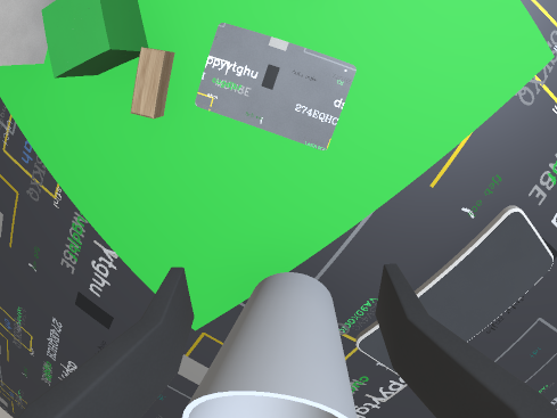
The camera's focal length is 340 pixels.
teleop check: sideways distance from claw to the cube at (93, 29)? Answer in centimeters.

10.1 cm left

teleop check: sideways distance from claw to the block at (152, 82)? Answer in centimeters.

7.7 cm left

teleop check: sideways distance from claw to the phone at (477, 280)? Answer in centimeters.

13.9 cm right

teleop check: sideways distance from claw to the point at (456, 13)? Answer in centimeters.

10.4 cm right

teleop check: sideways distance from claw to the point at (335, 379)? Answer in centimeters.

2.4 cm right

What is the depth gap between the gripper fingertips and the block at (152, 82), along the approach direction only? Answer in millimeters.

108 mm

